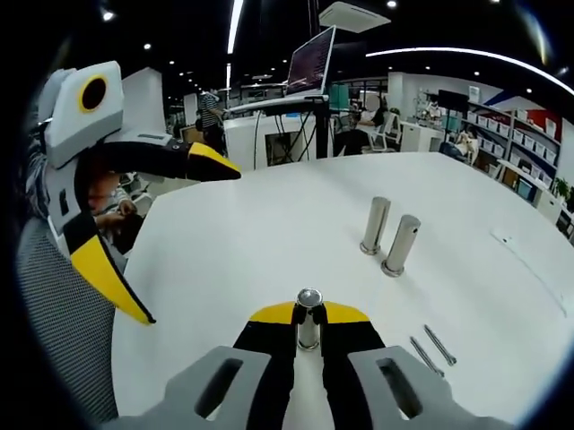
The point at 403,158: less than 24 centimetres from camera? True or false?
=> False
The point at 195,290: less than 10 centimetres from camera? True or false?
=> False
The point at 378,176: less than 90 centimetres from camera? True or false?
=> True
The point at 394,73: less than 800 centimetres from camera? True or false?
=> True
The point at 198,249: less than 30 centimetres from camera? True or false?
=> True
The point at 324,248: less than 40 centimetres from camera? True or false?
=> True
